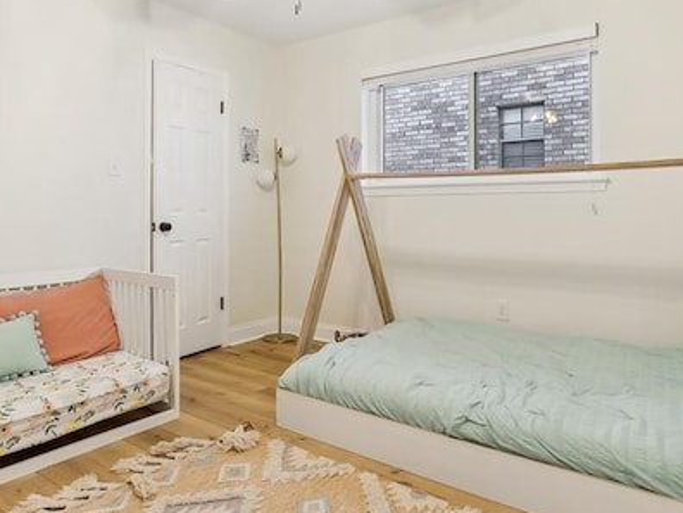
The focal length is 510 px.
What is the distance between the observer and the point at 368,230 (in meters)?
3.29

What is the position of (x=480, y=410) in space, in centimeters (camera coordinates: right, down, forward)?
(52, 57, 199)

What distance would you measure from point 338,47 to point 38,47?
2.17 meters

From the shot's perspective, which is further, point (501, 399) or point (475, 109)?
point (475, 109)

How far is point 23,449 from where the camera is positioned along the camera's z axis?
215 centimetres

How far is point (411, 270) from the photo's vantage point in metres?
3.74

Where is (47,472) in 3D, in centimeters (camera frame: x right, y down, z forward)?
(-120, 87, 208)

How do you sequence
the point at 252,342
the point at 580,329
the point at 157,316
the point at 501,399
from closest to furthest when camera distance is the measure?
the point at 501,399 < the point at 157,316 < the point at 580,329 < the point at 252,342

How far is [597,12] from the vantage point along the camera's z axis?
116 inches

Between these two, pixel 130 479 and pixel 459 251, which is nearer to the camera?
pixel 130 479

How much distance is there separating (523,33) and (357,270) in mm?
1999

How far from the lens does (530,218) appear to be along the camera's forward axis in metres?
3.26

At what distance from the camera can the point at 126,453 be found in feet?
7.38

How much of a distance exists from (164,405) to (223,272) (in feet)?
4.68

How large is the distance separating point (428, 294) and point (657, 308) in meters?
1.35

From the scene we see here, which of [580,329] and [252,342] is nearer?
[580,329]

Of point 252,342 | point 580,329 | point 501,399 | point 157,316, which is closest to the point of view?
point 501,399

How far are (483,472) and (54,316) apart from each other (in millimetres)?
2114

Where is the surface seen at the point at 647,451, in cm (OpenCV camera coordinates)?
(96, 60, 168)

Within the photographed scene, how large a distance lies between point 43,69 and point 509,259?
3.03 meters

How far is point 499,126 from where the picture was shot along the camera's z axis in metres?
3.43

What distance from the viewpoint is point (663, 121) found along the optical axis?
2826 mm

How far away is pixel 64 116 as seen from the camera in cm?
285
